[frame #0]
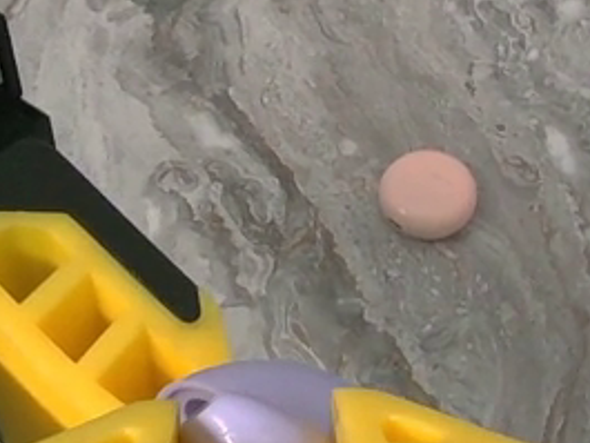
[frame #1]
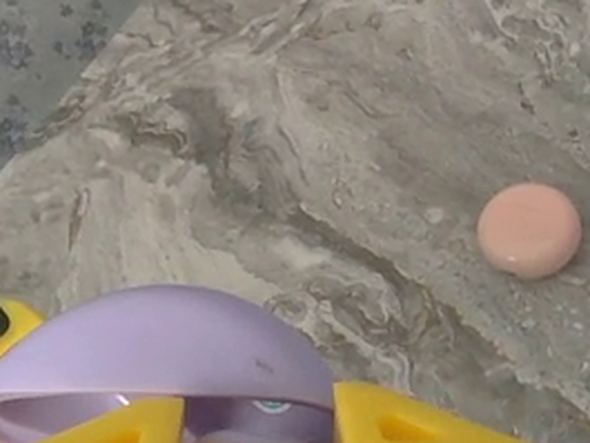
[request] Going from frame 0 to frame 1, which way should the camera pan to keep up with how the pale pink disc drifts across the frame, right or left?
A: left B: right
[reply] B
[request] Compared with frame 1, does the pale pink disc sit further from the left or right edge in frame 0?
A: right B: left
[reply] A
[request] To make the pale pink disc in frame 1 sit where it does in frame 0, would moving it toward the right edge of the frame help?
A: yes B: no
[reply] B
